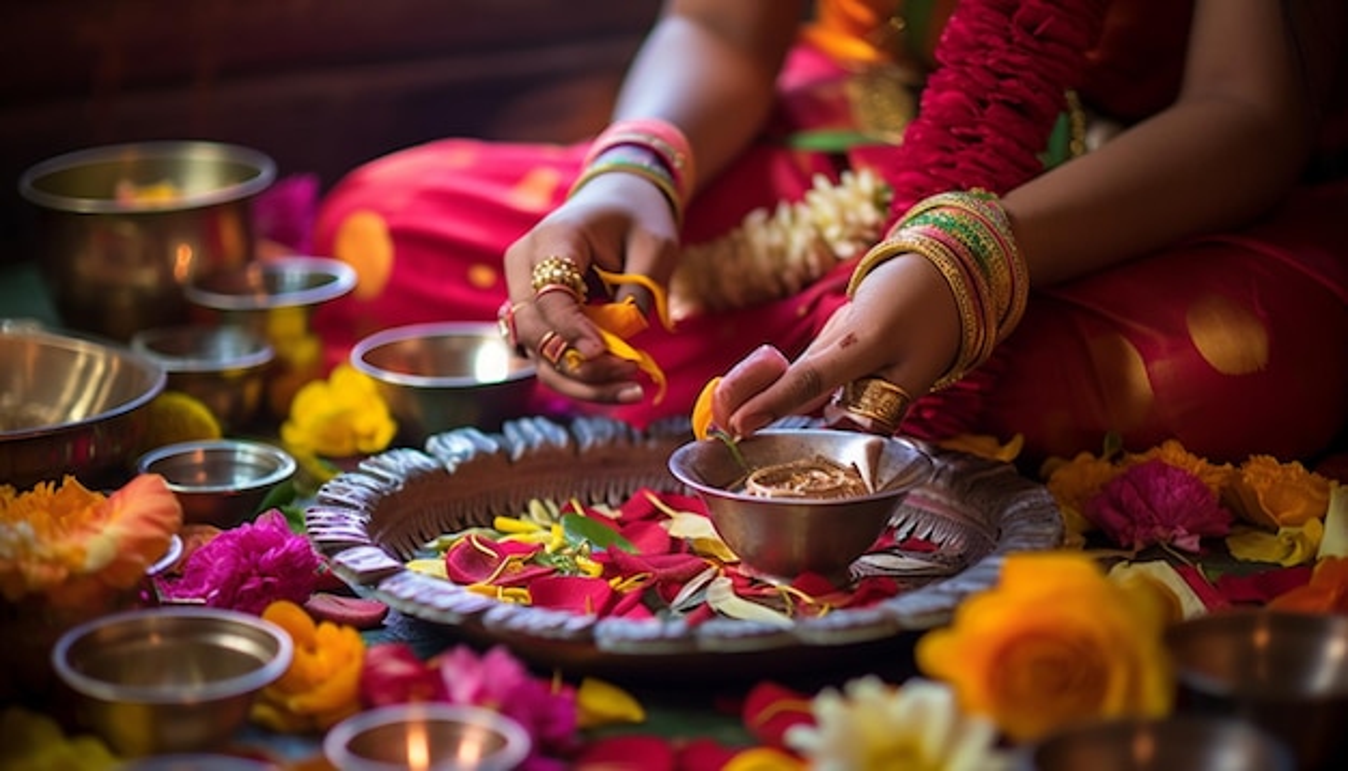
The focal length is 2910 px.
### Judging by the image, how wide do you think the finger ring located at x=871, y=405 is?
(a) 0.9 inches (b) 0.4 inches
(a) 0.9 inches

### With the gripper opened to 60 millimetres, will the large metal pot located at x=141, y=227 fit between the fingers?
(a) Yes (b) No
(b) No

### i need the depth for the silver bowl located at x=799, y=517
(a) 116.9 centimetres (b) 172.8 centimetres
(a) 116.9 centimetres

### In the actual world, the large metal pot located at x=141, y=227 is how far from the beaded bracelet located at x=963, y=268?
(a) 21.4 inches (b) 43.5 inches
(a) 21.4 inches

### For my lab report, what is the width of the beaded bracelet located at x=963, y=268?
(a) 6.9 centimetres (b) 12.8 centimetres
(a) 6.9 centimetres

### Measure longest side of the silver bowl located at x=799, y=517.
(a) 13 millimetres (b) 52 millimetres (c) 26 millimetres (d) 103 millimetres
(d) 103 millimetres

